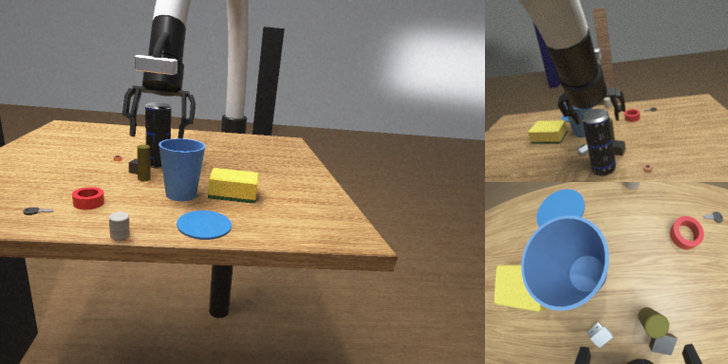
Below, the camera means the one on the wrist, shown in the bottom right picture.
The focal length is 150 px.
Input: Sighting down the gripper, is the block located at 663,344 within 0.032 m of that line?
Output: No.
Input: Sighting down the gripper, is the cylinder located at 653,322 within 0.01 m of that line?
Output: No.
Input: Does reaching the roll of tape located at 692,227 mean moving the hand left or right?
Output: Looks like right.
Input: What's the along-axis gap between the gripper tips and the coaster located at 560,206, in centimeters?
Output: Roughly 15.6 cm.
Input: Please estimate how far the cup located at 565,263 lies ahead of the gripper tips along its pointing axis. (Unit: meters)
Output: 0.093 m.
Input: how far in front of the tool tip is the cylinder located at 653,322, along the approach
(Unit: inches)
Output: Close to 0.9 in.
